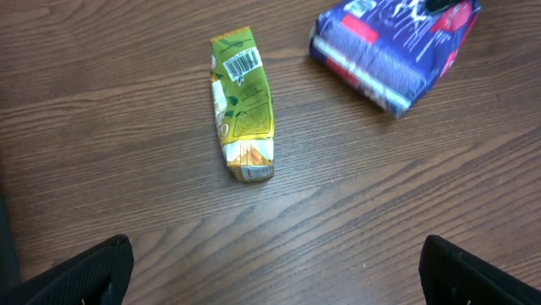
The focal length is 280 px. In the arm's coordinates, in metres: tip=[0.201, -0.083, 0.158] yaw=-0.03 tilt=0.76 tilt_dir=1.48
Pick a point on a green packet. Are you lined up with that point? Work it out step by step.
Green packet: at (241, 90)
Spot straight below the gripper: (258, 243)
Offset right in the image ≈ -0.020 m
Offset up in the image ≈ 0.127 m
Image right, in the arm's axes = (cos(yaw), sin(yaw)) = (cos(-0.03), sin(-0.03)) = (1.000, -0.030)
Image up, in the arm's axes = (-sin(yaw), cos(yaw)) = (0.030, 1.000)
Move = offset right × image right + offset up × image up = -0.020 × (1.000, -0.030) + 0.127 × (0.030, 1.000) = (-0.016, 0.128) m
Goal = tip + move = (0.201, -0.083) + (-0.016, 0.128) = (0.185, 0.045) m
Distance to move = √((-0.016)² + 0.128²) = 0.129 m
Lined up (within 0.02 m)? 0.129 ≥ 0.02, so no
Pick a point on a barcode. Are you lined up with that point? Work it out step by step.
Barcode: at (245, 62)
Spot straight below the gripper: (258, 243)
Offset right in the image ≈ -0.017 m
Offset up in the image ≈ 0.152 m
Image right, in the arm's axes = (cos(yaw), sin(yaw)) = (cos(-0.03), sin(-0.03)) = (1.000, -0.030)
Image up, in the arm's axes = (-sin(yaw), cos(yaw)) = (0.030, 1.000)
Move = offset right × image right + offset up × image up = -0.017 × (1.000, -0.030) + 0.152 × (0.030, 1.000) = (-0.012, 0.153) m
Goal = tip + move = (0.201, -0.083) + (-0.012, 0.153) = (0.189, 0.070) m
Distance to move = √((-0.012)² + 0.153²) = 0.153 m
Lined up (within 0.02 m)? 0.153 ≥ 0.02, so no
